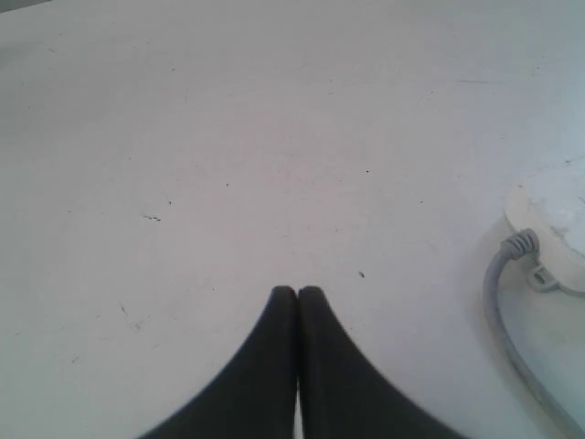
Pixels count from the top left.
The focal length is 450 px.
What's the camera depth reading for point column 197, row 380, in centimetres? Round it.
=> 23 cm.
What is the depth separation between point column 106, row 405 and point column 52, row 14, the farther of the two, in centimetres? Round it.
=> I'd say 35 cm.
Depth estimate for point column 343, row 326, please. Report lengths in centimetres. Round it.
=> That's 24 cm.
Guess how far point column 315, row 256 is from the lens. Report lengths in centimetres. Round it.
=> Roughly 27 cm from the viewpoint.
